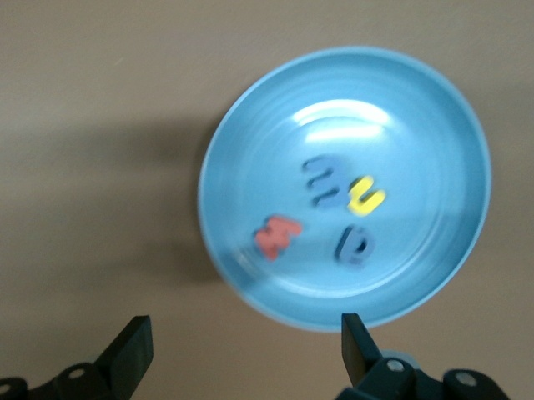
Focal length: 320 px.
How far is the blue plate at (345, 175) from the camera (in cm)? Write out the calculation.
Physical span ≈ 19.3 cm
Opposite edges: (199, 189), (490, 189)
Apparent span = 490 - 199 = 291 px
Distance = focal length * physical span / apparent span = 320 * 19.3 / 291 = 21.2 cm
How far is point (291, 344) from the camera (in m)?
0.273
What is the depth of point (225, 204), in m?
0.229
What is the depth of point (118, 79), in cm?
21.9
